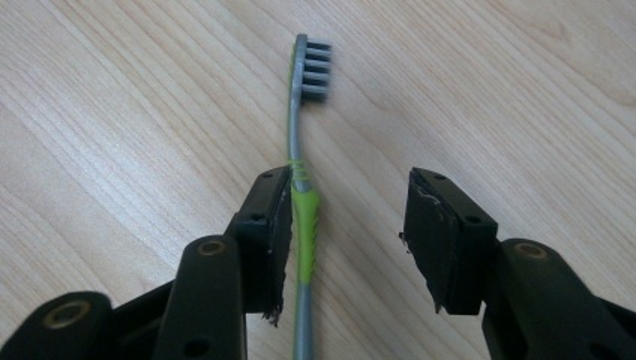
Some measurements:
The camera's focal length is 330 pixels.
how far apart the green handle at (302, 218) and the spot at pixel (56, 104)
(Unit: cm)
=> 11.7
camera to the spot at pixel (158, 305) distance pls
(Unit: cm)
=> 6.6
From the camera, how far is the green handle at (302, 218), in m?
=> 0.135
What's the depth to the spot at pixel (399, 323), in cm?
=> 14.4
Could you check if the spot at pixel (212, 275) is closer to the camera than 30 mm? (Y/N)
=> N
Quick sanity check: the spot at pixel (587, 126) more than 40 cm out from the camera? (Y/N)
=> N
